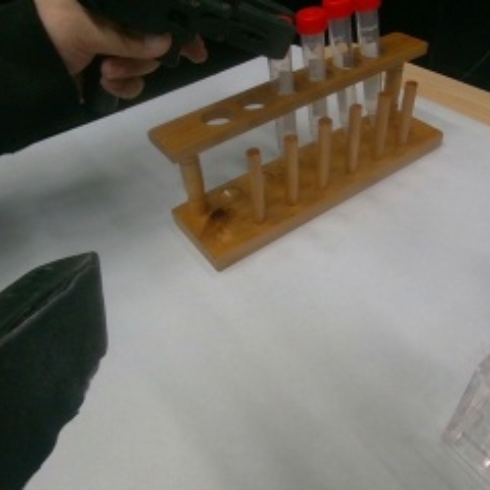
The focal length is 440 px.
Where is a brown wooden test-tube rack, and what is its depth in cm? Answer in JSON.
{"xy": [235, 217], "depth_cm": 33.0}
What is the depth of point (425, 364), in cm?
25.4
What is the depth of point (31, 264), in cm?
32.9
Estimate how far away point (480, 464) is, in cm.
21.4
